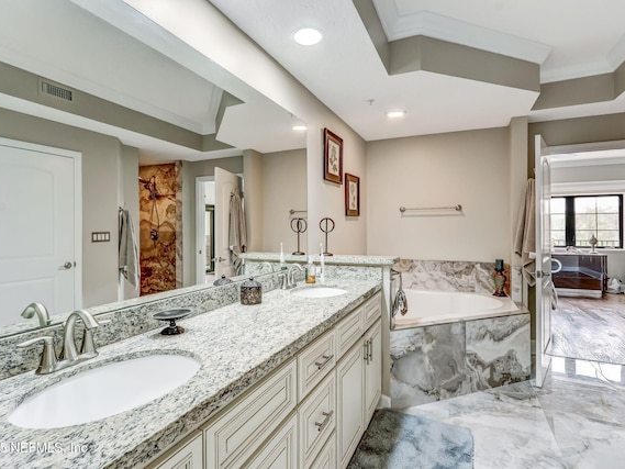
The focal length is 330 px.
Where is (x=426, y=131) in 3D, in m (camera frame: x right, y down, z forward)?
(1.21, -1.09, 3.49)

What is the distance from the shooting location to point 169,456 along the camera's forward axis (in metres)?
0.66

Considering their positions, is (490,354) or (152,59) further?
(490,354)

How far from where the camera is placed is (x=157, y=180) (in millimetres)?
1368

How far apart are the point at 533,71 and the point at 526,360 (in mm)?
2194

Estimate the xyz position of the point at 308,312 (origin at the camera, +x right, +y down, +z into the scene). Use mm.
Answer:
(-19, 350, 1490)

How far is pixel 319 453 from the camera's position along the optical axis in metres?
1.32

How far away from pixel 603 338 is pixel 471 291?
158cm

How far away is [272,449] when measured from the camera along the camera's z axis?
1000mm

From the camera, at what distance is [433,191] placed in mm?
3591

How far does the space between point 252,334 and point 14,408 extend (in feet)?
2.06

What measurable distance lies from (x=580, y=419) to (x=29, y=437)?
9.30 ft

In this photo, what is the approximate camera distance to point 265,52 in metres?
1.96

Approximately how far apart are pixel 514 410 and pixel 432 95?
2.33 metres

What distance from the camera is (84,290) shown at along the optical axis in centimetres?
109

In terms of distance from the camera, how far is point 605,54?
8.12 feet

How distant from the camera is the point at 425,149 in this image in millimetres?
3610

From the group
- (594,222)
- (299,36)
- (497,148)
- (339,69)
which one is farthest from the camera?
(594,222)

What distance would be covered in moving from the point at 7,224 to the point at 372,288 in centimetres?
172

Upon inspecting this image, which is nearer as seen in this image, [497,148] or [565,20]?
[565,20]

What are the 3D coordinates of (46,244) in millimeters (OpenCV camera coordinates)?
(-777, 29, 984)

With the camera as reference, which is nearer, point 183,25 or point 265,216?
point 183,25

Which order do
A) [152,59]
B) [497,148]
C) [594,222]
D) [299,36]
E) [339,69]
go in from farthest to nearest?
[594,222]
[497,148]
[339,69]
[299,36]
[152,59]
